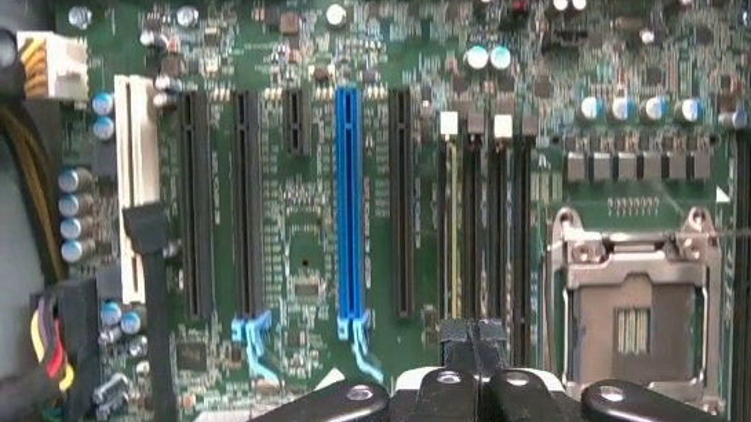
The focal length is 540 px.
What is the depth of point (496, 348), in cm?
13.8
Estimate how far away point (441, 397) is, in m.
0.099
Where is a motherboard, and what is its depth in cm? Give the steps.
Location: (372, 164)
Edge pixels: (66, 230), (735, 196)
Apparent size = sqrt((735 - 66)**2 + (230 - 196)**2) = 670 px
Actual size ~ 27.2 cm
Distance = focal length * actual size / apparent size = 540 * 27.2 / 670 = 21.9 cm
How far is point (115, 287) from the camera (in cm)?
21.5
